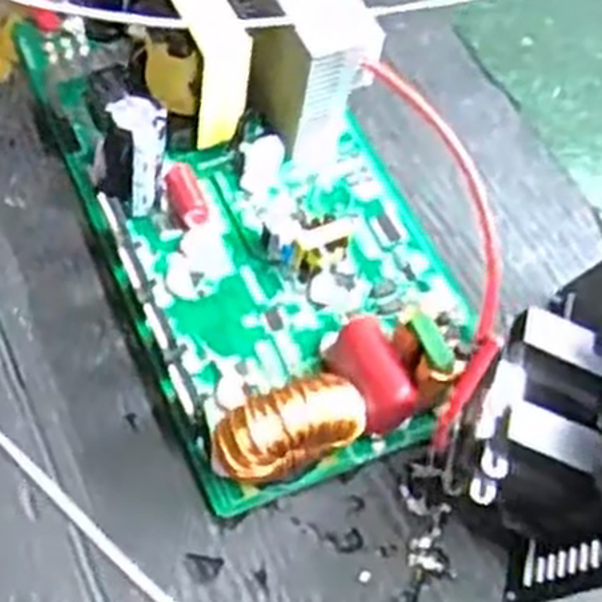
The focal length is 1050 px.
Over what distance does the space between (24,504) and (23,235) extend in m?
0.085

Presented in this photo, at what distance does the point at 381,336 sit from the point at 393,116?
91 millimetres

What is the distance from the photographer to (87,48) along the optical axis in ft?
1.166

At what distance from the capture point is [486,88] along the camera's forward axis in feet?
1.229

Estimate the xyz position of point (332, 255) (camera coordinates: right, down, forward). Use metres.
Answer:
(0.009, -0.014, 0.317)

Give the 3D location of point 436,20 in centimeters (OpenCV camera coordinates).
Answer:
(4.9, -10.2, 38.6)

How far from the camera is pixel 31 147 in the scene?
1.103 ft

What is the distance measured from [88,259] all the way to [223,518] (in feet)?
0.290

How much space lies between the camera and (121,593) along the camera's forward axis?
0.917 ft

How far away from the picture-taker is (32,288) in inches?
12.44

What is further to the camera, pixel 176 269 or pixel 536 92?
pixel 536 92

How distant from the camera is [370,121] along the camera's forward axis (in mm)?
360

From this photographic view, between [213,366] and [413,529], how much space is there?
69 millimetres

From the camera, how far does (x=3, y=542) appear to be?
0.281 meters

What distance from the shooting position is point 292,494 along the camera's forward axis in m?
0.297

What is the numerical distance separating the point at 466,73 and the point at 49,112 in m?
0.147

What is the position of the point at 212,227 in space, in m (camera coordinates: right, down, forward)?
(-0.028, -0.023, 0.327)

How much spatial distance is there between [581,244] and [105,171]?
0.154m

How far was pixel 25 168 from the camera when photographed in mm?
334
